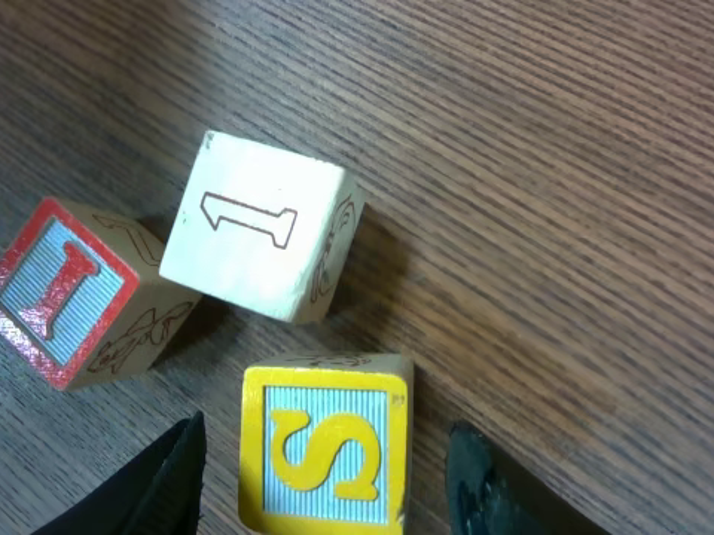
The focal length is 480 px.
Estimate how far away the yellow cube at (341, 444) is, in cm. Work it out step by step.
Real size ≈ 3.0 cm
Edges: (241, 444), (409, 444)
Size in pixels = 409 - 241 = 168 px
Distance = focal length × real size / size in pixels = 480 × 3.0 / 168 = 8.6 cm
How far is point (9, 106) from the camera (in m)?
0.14
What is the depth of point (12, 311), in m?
0.10
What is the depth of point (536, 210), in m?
0.11
